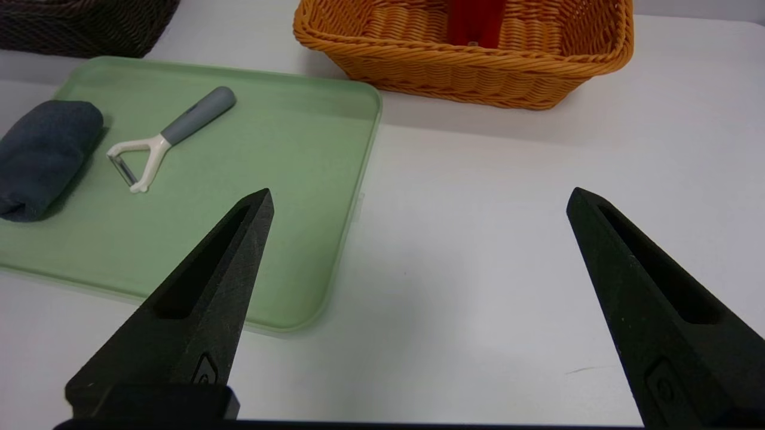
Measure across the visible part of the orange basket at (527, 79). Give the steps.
Real size ≈ 25.6 cm
Opposite edges: (327, 54), (632, 54)
Size in the image = 632 − 327 = 305 px
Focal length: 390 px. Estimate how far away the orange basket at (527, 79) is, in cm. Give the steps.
Depth = focal length × real size / size in the image = 390 × 25.6 / 305 = 32.7 cm
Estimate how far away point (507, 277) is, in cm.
31.9
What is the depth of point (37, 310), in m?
0.34
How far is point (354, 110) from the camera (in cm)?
41.4
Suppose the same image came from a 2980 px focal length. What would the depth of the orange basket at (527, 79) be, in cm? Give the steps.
Depth = focal length × real size / size in the image = 2980 × 25.6 / 305 = 250.1 cm
